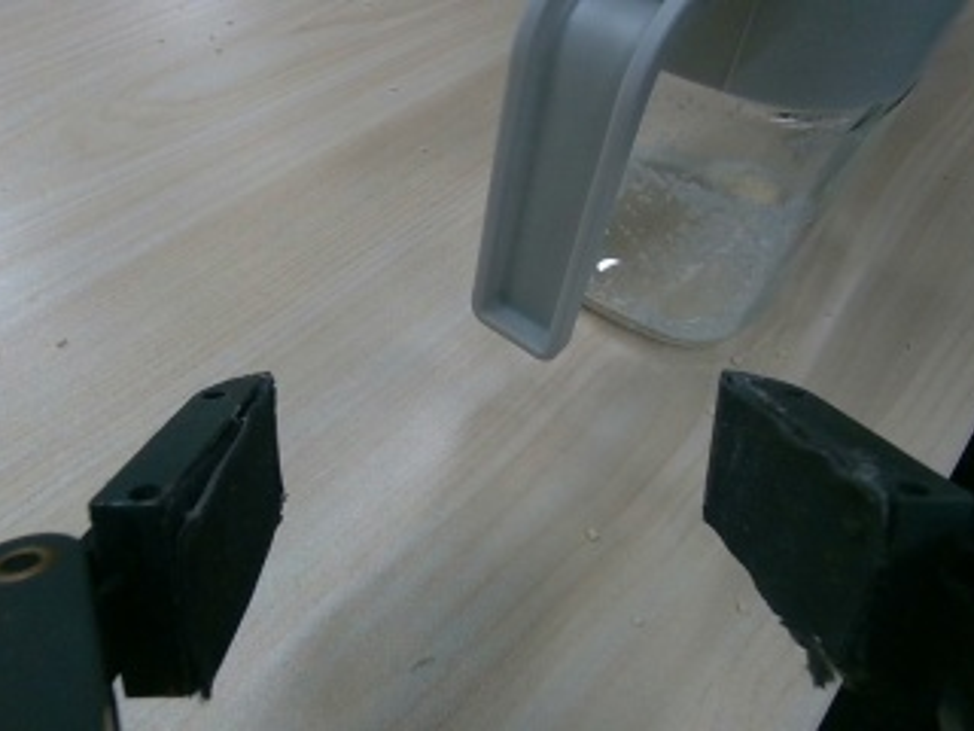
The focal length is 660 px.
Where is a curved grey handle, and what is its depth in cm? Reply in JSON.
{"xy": [588, 41], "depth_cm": 10.0}
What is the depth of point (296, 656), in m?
0.12
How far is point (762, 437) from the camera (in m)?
0.09
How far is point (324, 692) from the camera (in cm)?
12.0
